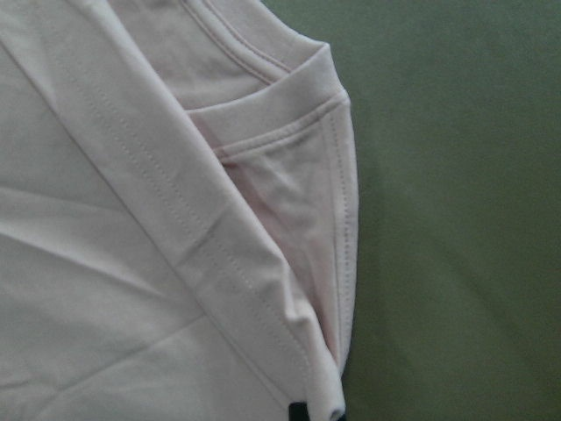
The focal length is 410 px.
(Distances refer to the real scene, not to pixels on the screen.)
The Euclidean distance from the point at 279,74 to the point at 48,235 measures 10.8 cm.
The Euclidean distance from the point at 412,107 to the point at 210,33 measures 8.4 cm.
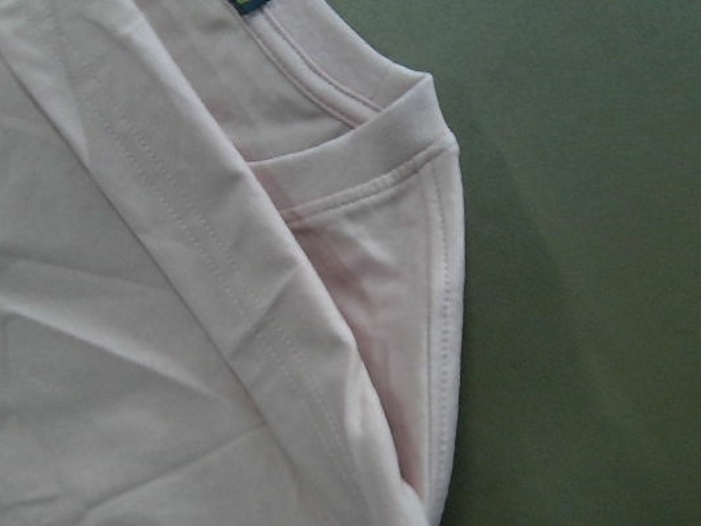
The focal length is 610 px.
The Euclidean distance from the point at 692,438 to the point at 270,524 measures 12.4 cm.
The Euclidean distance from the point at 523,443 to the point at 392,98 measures 10.8 cm.
